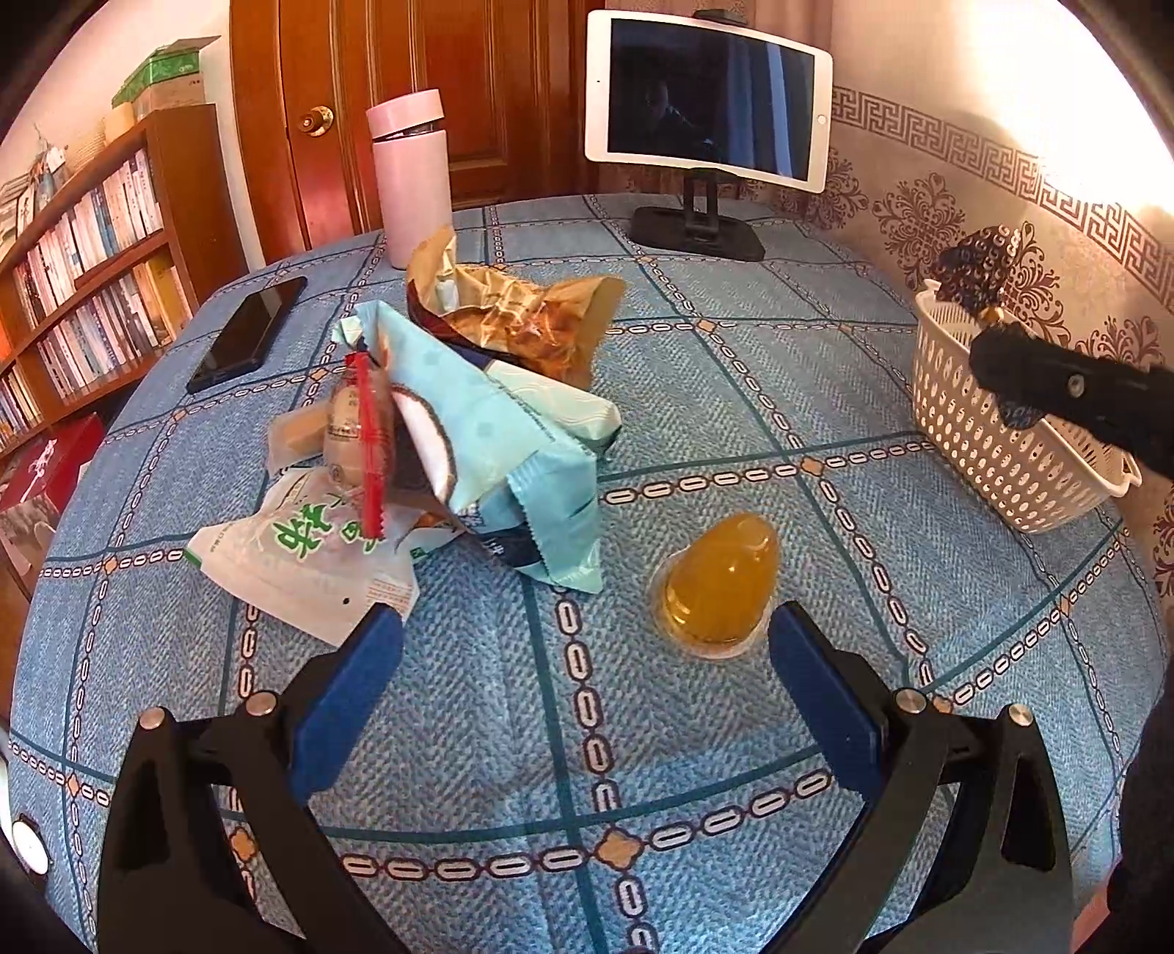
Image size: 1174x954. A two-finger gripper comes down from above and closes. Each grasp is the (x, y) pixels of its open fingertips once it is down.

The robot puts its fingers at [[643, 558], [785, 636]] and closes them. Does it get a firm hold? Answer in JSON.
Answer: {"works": true}

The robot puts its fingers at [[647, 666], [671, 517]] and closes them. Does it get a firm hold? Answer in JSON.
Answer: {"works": false, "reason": "slips"}

